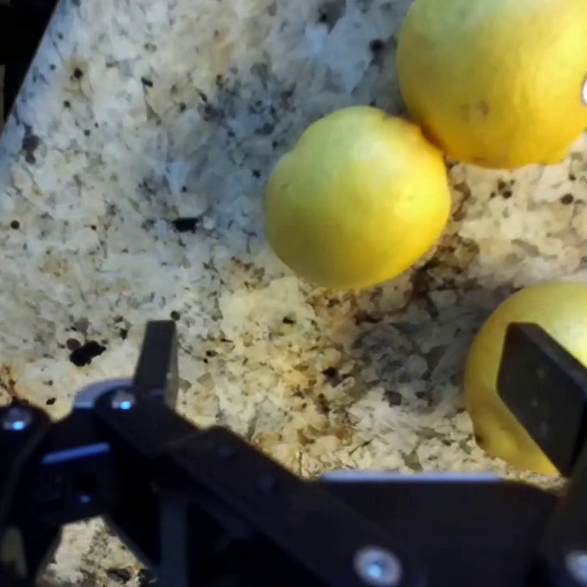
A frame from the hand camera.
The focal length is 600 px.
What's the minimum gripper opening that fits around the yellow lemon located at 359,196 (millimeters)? It measures about 61 millimeters.
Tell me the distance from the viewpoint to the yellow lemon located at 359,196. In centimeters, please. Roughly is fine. Roughly 19 centimeters from the viewpoint.
